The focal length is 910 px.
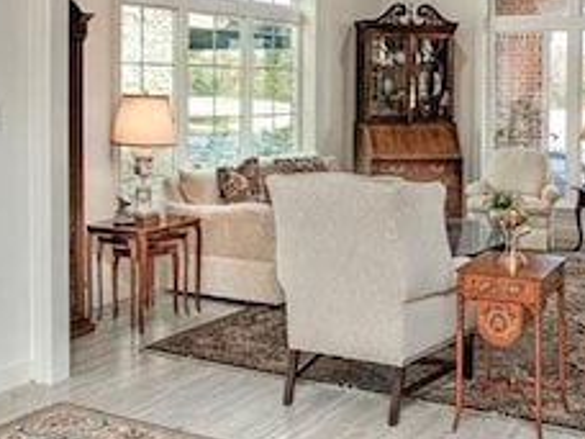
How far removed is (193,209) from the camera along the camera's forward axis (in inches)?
247

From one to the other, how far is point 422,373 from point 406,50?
499 centimetres

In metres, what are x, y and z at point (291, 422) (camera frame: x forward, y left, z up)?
(4.08, 0.00, -0.88)

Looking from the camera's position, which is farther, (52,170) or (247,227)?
(247,227)

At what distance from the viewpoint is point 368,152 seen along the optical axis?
8.77 m

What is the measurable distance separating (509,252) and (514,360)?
3.72 ft

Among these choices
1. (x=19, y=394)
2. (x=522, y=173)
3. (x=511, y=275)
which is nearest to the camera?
(x=511, y=275)

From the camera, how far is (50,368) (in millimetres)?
4639

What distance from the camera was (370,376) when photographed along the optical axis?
4.67m

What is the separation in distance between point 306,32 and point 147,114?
3.14 meters

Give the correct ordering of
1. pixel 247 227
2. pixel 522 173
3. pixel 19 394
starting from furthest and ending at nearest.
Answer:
pixel 522 173 → pixel 247 227 → pixel 19 394

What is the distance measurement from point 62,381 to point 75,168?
1442 mm

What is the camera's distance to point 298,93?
27.9 ft

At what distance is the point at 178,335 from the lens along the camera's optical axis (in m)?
5.50

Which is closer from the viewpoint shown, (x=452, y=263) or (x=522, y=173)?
(x=452, y=263)

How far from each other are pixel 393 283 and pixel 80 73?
2.63 metres

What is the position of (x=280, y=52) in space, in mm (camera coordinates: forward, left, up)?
(8203, 95, 1513)

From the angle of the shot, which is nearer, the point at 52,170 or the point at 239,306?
the point at 52,170

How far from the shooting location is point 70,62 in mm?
5287

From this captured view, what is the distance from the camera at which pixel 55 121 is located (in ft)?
15.1

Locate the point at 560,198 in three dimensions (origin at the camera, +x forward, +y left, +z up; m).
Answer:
(9.01, -2.70, 0.21)

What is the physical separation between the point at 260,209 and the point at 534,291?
2718 millimetres

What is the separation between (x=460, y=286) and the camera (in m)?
3.84
